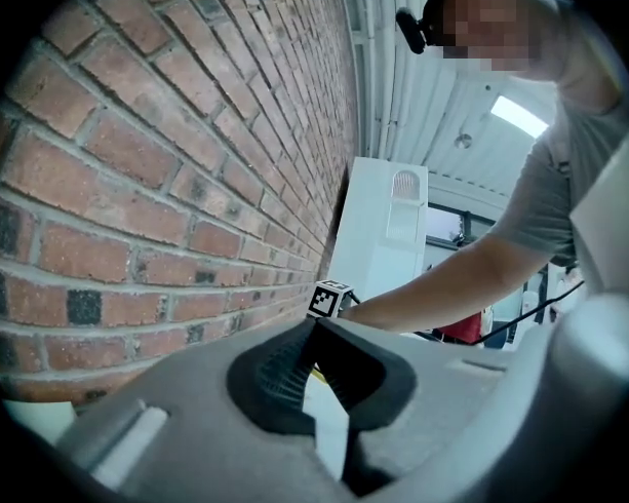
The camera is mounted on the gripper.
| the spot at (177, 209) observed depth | 16.3 centimetres |
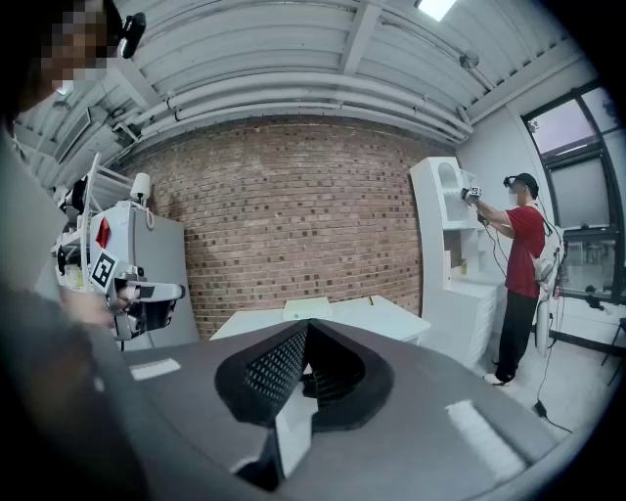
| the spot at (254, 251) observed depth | 110.9 centimetres |
